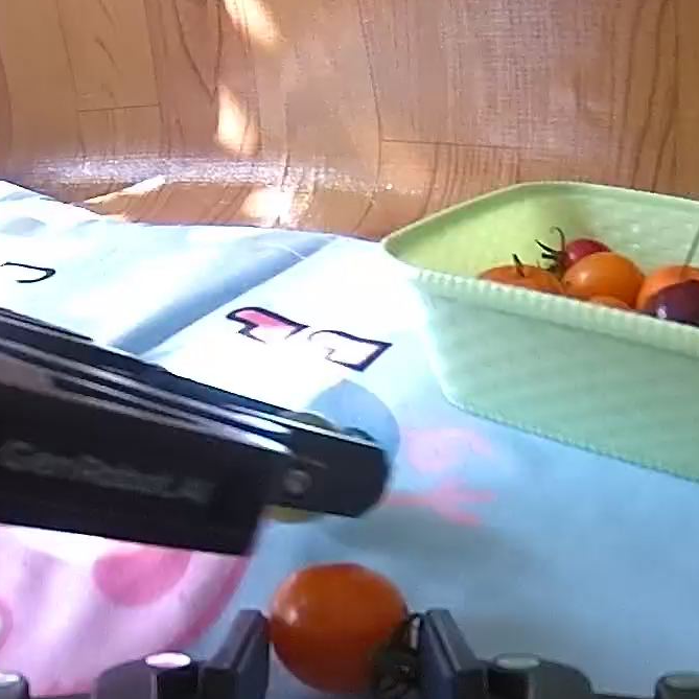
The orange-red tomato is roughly two centimetres across.
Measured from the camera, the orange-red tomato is fourteen centimetres away.
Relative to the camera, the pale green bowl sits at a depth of twenty-one centimetres.
